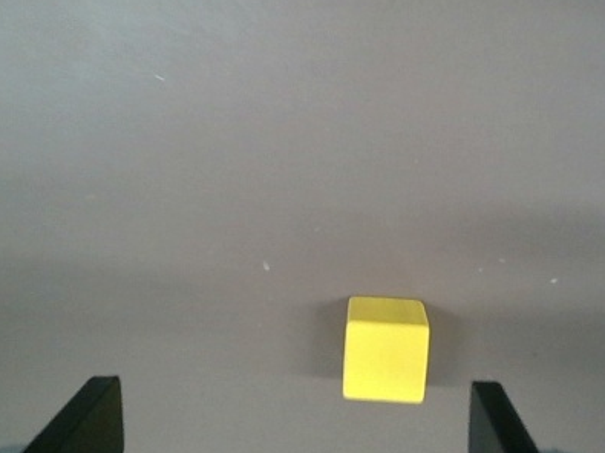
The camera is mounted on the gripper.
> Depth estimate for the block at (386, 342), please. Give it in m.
Depth: 0.353 metres.
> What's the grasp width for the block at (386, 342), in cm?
About 4.9 centimetres.
